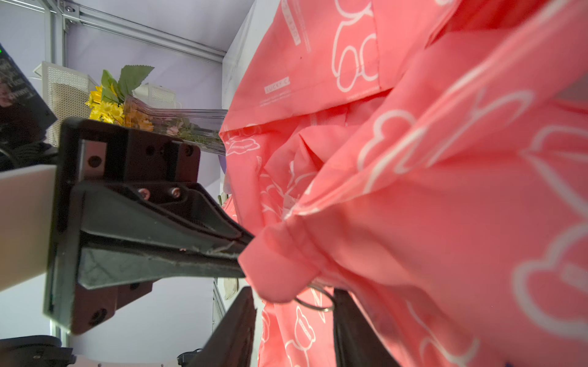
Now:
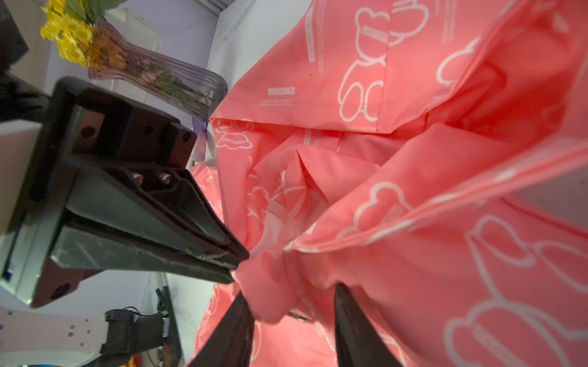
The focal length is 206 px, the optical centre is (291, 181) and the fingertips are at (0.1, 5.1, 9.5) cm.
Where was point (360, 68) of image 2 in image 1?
[347, 29]
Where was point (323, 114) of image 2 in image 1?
[321, 93]
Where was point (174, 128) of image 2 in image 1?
[174, 145]
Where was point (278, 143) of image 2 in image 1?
[285, 139]
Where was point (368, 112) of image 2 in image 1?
[367, 73]
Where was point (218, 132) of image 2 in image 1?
[228, 143]
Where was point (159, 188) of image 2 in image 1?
[169, 201]
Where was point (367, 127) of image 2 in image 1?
[369, 88]
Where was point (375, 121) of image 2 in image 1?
[375, 79]
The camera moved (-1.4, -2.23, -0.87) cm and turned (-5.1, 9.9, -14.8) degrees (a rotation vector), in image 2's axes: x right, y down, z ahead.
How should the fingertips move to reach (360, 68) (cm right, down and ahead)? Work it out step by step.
Same point in image 1: (347, 29)
Lens distortion: small
With the camera's turn undone = (347, 29) rotated by (5.1, -9.9, 14.8) degrees = (353, 23)
Disparity in y = 23 - 68 = -45 px
Pixels from centre = 23 - 181 = -158 px
Depth = (focal length * move down - pixels from centre * move ahead) / disparity = (206 * (-2.23) - (-158) * (-0.87)) / (-45) = (-459.38 - 137.46) / (-45) = -596.84 / (-45) = 13.3 cm
Right of the camera ~ 4.5 cm
Down from the camera ~ -6.8 cm
From the fingertips = (right, down, depth) - fingertips = (4.5, -6.8, 13.3) - (0.1, 5.1, 9.5) = (4.4, -11.9, 3.8) cm
If I closed now, would that point be between the fingertips? no
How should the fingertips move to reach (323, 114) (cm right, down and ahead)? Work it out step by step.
Same point in image 1: (321, 93)
Lens distortion: small
With the camera's turn undone = (321, 93) rotated by (5.1, -9.9, 14.8) degrees = (310, 79)
Disparity in y = 79 - 114 = -35 px
Pixels from centre = 79 - 181 = -102 px
Depth = (focal length * move down - pixels from centre * move ahead) / disparity = (206 * (-2.23) - (-102) * (-0.87)) / (-35) = (-459.38 - 88.74) / (-35) = -548.12 / (-35) = 15.7 cm
Right of the camera ~ 2.5 cm
Down from the camera ~ -4.7 cm
From the fingertips = (right, down, depth) - fingertips = (2.5, -4.7, 15.7) - (0.1, 5.1, 9.5) = (2.4, -9.8, 6.2) cm
If I closed now, would that point be between the fingertips? no
